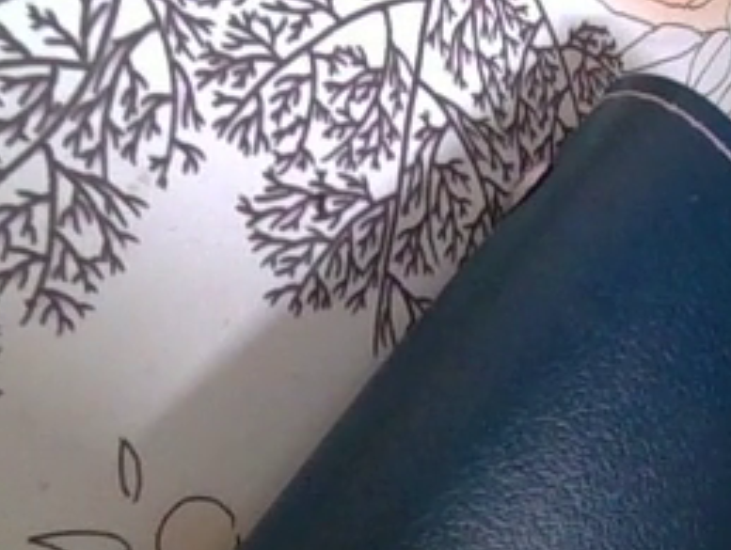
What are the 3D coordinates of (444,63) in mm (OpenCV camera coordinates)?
(8, -20, 108)

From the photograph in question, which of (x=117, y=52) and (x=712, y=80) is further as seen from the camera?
(x=712, y=80)

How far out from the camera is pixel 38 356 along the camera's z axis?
0.087 meters

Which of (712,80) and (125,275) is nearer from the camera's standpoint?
(125,275)

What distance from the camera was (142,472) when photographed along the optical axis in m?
0.091

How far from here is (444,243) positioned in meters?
0.108

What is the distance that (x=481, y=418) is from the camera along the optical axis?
0.096 metres

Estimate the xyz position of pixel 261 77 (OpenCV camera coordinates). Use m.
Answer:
(-0.008, -0.016, 0.098)

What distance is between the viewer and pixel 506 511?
96 mm

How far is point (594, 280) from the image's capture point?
103 mm

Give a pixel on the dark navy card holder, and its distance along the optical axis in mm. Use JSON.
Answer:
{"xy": [571, 489], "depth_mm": 99}

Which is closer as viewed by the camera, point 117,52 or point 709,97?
point 117,52

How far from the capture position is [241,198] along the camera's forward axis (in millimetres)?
96

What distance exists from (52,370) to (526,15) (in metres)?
0.058

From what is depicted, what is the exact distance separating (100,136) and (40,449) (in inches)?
0.96

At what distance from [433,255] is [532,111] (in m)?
0.019

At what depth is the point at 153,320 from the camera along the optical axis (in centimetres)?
9.2

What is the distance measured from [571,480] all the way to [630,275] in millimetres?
21
